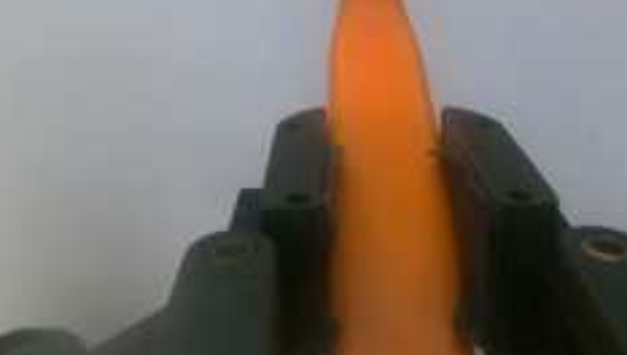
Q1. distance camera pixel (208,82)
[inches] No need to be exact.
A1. Somewhere near 11in.

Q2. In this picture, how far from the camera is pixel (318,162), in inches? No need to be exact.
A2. 4in.

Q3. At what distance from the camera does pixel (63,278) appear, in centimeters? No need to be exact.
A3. Depth: 20cm.

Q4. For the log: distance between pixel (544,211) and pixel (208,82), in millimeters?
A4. My estimate is 214mm.

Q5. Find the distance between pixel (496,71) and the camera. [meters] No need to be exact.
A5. It's roughly 0.26m from the lens.

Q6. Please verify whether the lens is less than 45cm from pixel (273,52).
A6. yes

